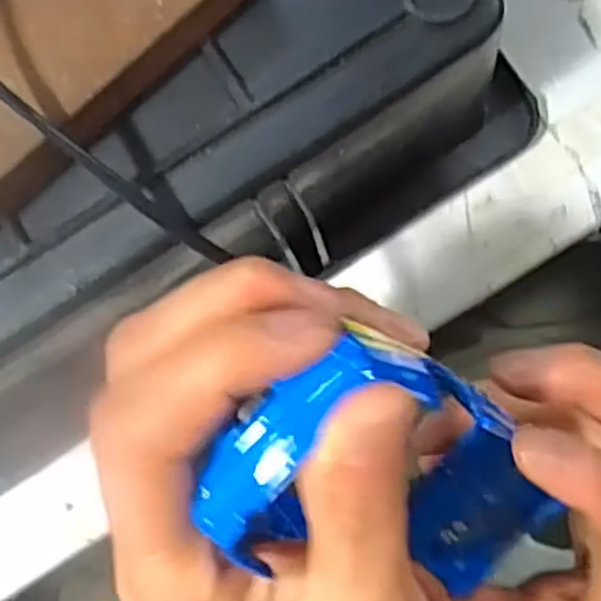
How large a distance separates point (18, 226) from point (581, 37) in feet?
0.70

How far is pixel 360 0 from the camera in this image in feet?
0.73

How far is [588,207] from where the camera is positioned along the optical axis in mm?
300

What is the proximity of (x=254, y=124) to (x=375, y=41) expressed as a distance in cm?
3.9

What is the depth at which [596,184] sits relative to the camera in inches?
11.84

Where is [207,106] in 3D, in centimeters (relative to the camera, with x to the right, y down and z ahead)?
(-2.4, -5.1, 22.4)

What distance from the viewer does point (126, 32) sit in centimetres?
21.0

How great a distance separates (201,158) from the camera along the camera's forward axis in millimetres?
221

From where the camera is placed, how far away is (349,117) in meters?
0.22

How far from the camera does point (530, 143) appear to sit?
0.30 meters

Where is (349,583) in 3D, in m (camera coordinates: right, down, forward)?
(0.009, 0.053, 0.156)

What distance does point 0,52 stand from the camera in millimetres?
211

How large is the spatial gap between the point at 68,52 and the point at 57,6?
0.01 meters

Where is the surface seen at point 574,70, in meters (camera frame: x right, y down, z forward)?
(0.102, -0.086, 0.306)

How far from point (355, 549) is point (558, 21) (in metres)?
0.23

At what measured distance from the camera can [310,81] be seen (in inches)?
8.63

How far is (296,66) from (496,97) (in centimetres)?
10.7
